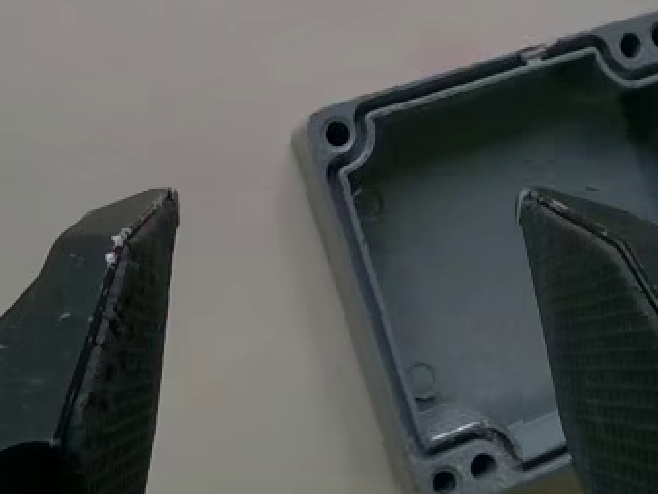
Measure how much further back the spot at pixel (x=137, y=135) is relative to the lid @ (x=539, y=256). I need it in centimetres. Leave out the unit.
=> 4.6
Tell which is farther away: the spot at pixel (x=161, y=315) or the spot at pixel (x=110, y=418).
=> spot at pixel (x=161, y=315)
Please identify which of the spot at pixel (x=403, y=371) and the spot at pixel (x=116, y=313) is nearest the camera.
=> spot at pixel (x=116, y=313)
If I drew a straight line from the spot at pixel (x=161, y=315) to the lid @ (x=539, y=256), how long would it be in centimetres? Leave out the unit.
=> 4.8
